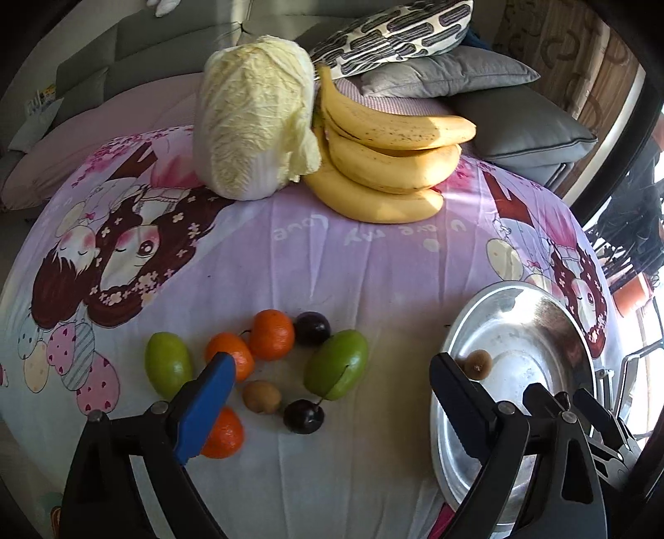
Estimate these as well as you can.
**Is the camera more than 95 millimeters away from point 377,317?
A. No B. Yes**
B.

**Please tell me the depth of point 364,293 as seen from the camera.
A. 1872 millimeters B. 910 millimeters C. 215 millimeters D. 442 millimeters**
C.

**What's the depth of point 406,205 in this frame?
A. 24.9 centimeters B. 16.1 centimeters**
A.

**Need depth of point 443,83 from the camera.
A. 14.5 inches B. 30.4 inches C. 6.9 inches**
A.

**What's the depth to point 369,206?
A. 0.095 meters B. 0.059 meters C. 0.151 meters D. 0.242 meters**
D.

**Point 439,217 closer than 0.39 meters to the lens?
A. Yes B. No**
A.

